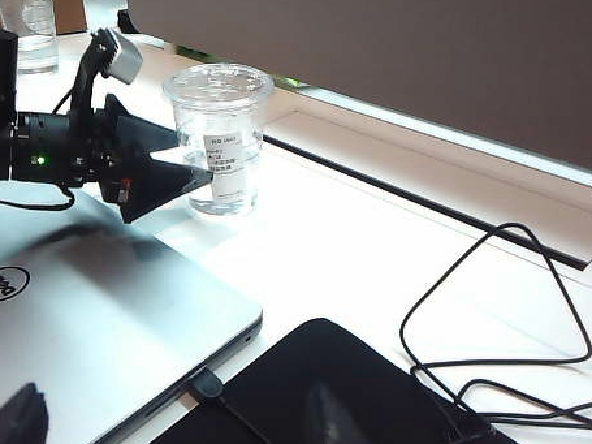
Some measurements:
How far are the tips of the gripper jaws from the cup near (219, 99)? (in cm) 39.6 cm
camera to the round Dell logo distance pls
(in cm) 43.4 cm
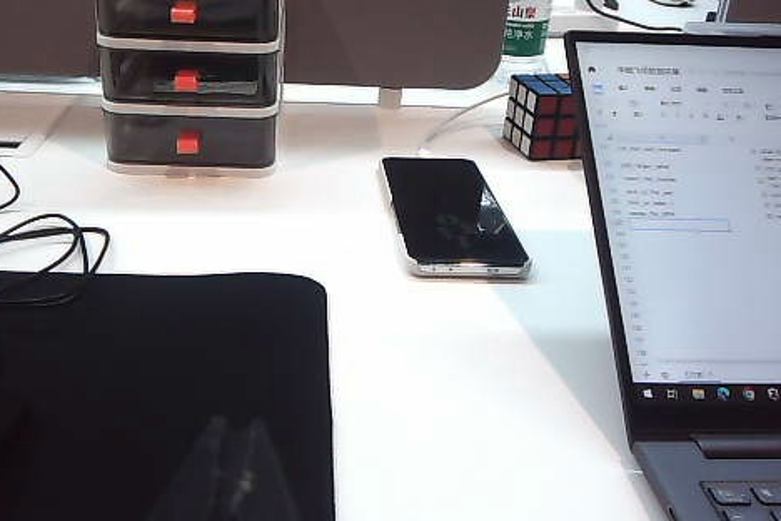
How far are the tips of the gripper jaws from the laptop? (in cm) 31.6 cm
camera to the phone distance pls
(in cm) 48.8 cm
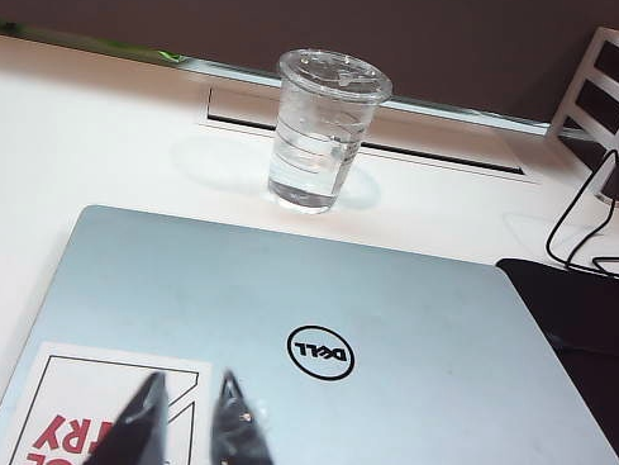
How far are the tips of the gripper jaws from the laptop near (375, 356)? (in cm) 27.0 cm
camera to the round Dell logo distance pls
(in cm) 33.6 cm
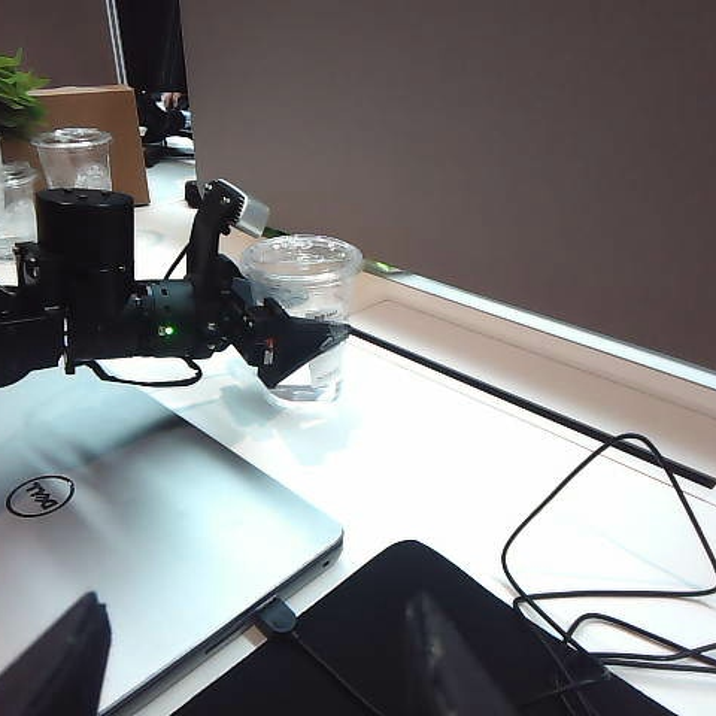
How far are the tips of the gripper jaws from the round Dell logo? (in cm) 37.6 cm
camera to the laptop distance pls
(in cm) 43.4 cm
